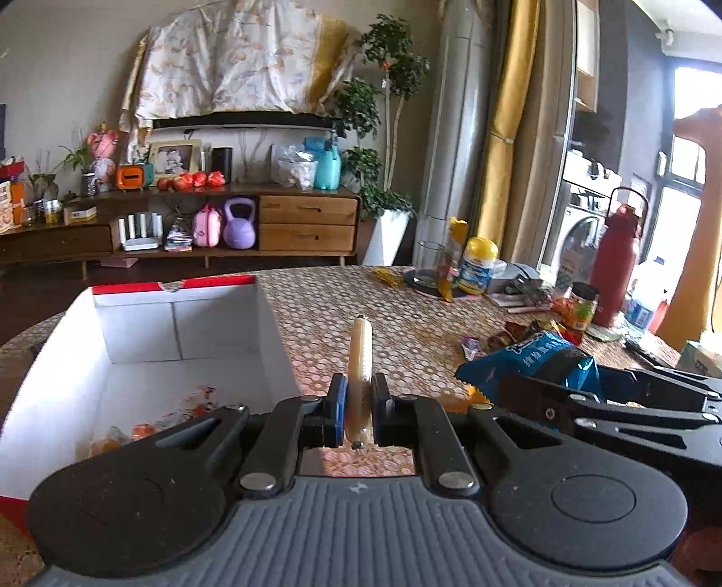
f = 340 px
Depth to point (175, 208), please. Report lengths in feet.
5.2 ft
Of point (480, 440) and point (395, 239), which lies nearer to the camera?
Point (480, 440)
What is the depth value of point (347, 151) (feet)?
5.5 ft
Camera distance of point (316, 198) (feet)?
5.1 ft
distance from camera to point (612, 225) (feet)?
1.7 ft
